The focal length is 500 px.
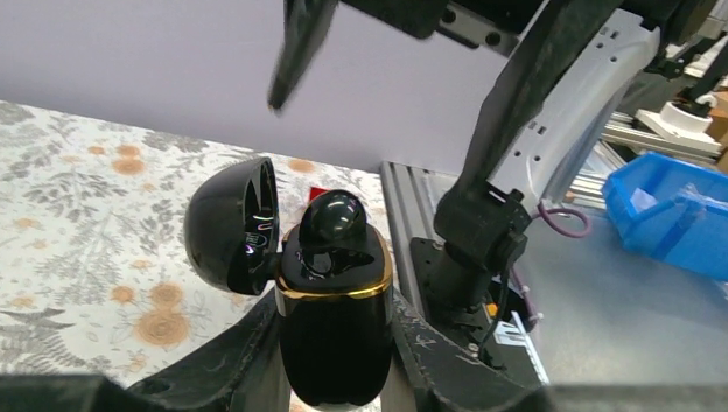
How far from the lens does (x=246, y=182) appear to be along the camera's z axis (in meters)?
0.099

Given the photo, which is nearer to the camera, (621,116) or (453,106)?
(453,106)

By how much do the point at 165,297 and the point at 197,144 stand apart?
1.038 ft

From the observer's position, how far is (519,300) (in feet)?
1.960

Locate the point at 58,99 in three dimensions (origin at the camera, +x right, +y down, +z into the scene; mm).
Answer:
(-450, -157, 724)

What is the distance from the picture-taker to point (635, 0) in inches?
18.43

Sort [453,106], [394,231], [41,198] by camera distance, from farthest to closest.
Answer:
[453,106] > [394,231] > [41,198]

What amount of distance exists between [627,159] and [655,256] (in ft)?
1.716

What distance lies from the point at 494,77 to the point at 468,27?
0.596 m

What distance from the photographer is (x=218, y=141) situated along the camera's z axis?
2.566 feet

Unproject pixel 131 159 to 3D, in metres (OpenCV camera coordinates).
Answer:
(-0.305, -0.061, 0.646)

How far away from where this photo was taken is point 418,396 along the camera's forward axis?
0.107 feet

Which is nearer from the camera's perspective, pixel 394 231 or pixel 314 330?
pixel 314 330

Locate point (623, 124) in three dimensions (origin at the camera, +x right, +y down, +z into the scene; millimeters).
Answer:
(677, -212, 1348)

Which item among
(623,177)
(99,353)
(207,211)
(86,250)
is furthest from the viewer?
(623,177)

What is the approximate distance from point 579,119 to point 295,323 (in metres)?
0.456

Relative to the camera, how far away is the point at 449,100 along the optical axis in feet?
2.573

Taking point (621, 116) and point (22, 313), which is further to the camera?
point (621, 116)

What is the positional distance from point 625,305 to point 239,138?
23.49 inches

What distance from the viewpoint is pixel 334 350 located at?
98 millimetres

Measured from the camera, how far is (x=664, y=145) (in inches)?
49.51

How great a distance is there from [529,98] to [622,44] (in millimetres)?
377

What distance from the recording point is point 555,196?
0.861 metres
